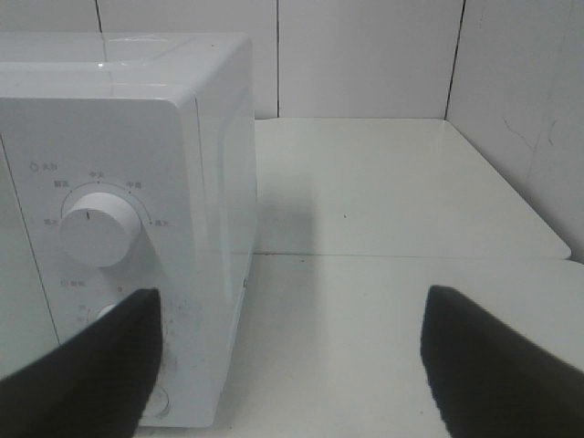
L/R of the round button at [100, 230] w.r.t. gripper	left
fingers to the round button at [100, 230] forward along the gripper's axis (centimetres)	11.5
